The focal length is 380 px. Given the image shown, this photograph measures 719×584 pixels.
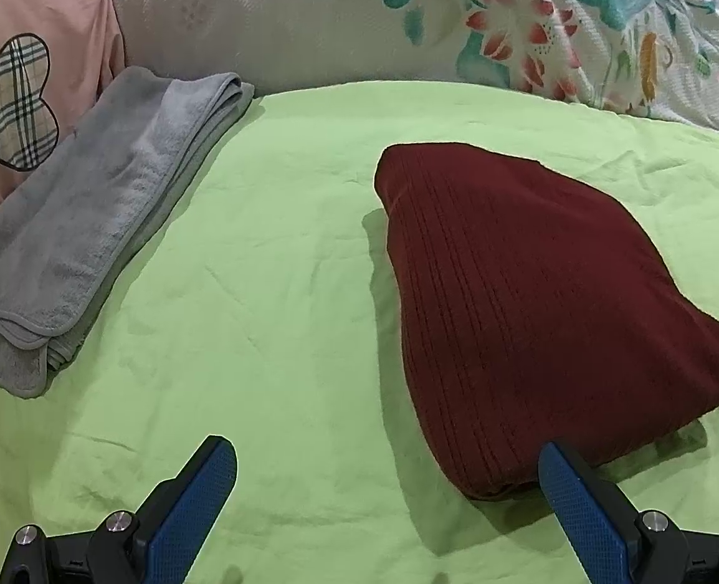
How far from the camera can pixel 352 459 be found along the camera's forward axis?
0.667 ft

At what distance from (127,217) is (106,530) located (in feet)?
1.182

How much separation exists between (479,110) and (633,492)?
18.01 inches

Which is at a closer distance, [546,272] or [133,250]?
[546,272]

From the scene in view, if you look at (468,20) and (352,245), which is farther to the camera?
(468,20)

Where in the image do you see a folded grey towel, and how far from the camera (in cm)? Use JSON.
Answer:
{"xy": [83, 230], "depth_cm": 32.5}

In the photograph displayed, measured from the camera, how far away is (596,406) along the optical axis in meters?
0.152

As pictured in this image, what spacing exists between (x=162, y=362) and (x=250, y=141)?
0.997 feet

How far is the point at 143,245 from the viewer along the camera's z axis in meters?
0.366

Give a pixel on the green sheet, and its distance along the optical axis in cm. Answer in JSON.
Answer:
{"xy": [270, 299], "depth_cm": 29.2}

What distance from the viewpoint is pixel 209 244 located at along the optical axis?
0.348m

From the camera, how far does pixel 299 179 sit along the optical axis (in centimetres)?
39.2

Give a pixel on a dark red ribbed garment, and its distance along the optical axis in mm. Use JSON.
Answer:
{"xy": [544, 311], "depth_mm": 176}

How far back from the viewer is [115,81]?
0.460 meters

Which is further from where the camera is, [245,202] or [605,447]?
[245,202]

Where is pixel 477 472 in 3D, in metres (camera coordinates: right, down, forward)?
(0.047, 0.072, 0.138)

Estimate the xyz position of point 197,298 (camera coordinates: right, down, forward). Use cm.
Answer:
(-13.6, 0.3, 30.3)

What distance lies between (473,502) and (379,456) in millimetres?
59

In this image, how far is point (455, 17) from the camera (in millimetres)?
423

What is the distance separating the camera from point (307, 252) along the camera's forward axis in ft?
1.053
